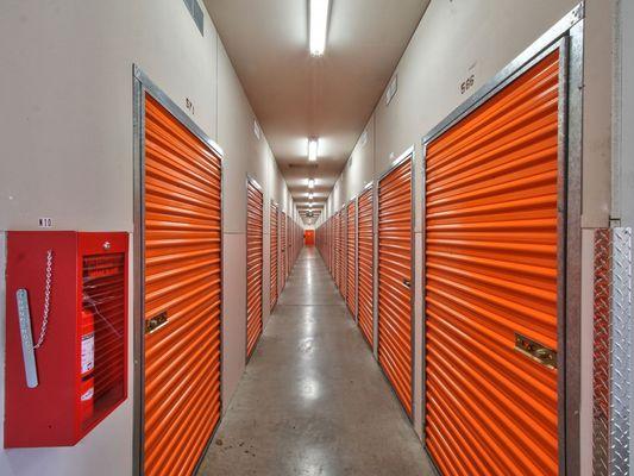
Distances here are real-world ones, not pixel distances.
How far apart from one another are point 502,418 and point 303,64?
339cm

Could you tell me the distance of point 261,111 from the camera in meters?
4.31

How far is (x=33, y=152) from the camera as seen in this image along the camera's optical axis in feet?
2.92

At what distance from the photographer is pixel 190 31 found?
79.7 inches

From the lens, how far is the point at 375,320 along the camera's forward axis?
410cm

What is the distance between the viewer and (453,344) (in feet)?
6.18

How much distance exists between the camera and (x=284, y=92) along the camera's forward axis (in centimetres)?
373

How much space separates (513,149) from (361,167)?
158 inches

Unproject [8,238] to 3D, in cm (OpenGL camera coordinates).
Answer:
(-87, 0, -82)

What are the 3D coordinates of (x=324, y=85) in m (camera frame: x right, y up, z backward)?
(0.09, 1.88, -3.54)

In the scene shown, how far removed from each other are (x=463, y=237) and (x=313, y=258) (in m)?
17.6

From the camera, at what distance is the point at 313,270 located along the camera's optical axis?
43.4 feet

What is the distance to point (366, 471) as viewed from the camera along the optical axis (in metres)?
2.14

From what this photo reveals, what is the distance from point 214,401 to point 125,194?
6.68 feet

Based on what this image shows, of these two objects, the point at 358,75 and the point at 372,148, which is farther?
the point at 372,148

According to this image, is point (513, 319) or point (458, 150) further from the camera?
point (458, 150)

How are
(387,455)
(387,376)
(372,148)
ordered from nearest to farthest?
(387,455) < (387,376) < (372,148)

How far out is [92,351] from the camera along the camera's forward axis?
95 cm

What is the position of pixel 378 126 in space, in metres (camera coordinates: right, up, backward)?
(0.85, 1.52, -3.94)

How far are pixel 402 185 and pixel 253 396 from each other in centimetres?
274

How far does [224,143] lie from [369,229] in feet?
8.55

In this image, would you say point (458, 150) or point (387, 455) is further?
point (387, 455)

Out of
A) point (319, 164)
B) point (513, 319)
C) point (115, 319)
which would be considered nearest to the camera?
point (115, 319)
